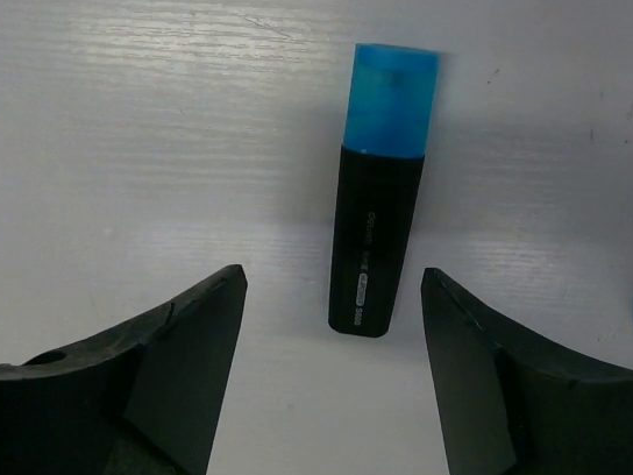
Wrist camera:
the spot at (255,130) vs the spot at (355,91) nearer camera ... the spot at (355,91)
farther item, the spot at (71,467) vs the spot at (125,229) ... the spot at (125,229)
estimated depth of the spot at (318,452) ... 219 millimetres
the spot at (125,229) ↔ the spot at (611,250) distance ... 185 millimetres
estimated depth of the spot at (611,250) ... 159 millimetres
the spot at (486,233) camera depth ... 164 millimetres
3D dist the spot at (255,130) to the spot at (318,452) ... 152 millimetres
